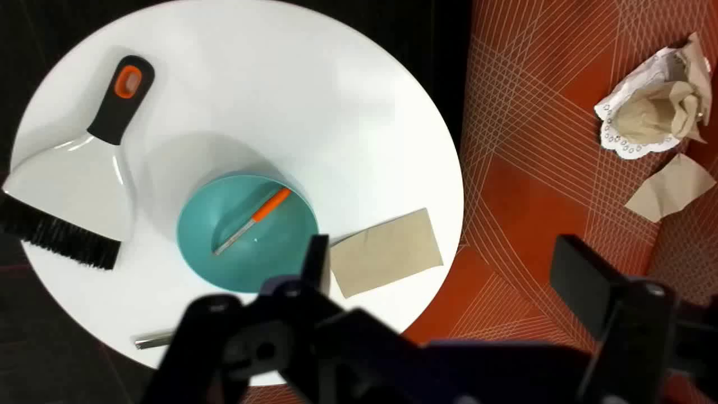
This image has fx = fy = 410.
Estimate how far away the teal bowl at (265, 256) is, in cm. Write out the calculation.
Actual span ~ 15.8 cm
Opposite edges: (221, 287), (268, 178)
Span in pixels = sqrt((268 - 221)**2 + (287 - 178)**2) = 119 px
Depth = focal length * actual span / span in pixels = 410 * 15.8 / 119 = 54.4 cm
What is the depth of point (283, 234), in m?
0.582
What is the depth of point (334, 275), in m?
0.637
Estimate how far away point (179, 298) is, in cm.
61.6
